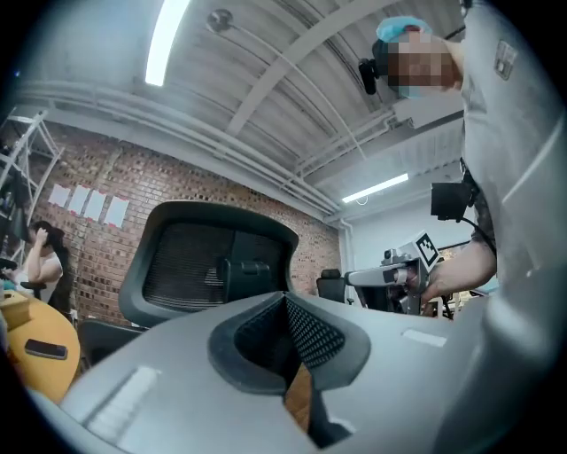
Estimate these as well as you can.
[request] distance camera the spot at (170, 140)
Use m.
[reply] Its depth is about 1.26 metres.
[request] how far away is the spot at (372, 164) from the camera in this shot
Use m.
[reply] About 2.06 metres from the camera.
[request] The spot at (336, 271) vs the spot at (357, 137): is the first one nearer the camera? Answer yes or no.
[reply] no
